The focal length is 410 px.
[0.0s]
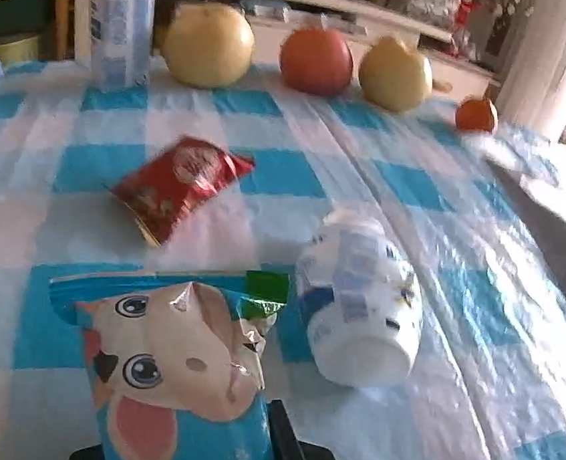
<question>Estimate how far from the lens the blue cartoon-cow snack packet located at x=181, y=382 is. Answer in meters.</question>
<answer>0.090</answer>
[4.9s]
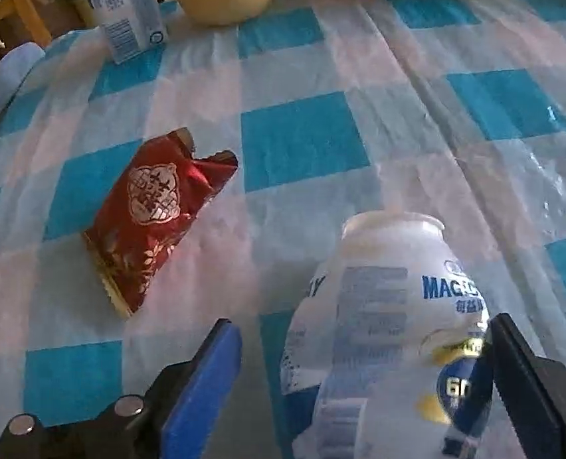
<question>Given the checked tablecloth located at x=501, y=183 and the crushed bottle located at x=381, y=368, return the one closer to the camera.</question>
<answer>crushed bottle</answer>
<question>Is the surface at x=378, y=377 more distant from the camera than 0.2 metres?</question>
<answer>no</answer>
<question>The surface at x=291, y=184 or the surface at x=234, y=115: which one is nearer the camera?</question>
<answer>surface at x=291, y=184</answer>
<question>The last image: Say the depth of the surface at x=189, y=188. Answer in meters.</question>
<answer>0.148</answer>
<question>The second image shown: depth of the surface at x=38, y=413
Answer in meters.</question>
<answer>0.133</answer>
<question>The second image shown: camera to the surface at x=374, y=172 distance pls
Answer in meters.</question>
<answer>0.168</answer>
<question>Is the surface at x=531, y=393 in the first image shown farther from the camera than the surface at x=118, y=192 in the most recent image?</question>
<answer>yes</answer>
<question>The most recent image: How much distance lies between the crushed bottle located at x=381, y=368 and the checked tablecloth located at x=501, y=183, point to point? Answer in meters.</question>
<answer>0.103</answer>
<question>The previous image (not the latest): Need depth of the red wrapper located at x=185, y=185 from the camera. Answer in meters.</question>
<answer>0.199</answer>
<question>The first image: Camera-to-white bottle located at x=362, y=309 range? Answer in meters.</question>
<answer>0.151</answer>
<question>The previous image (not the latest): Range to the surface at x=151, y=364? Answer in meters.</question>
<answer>0.091</answer>
